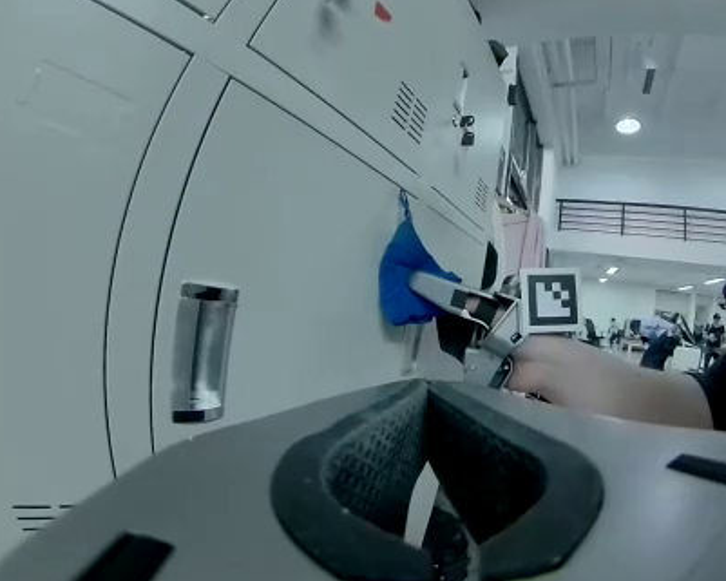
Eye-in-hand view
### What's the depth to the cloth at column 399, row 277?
32.2 centimeters

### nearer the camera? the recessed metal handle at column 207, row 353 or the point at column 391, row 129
The recessed metal handle at column 207, row 353

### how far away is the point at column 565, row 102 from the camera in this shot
312.1 centimeters

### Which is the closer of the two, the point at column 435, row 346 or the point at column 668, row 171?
The point at column 435, row 346

